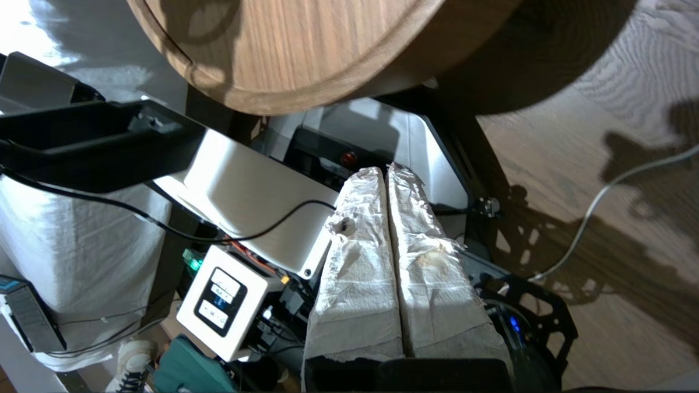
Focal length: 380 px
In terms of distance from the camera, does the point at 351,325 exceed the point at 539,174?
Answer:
No.
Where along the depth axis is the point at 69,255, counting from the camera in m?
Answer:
0.95 meters.
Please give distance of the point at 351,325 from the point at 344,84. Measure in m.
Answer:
0.21 meters.
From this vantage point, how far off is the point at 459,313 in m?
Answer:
0.08 meters.
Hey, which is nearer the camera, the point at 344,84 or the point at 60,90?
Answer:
The point at 344,84.
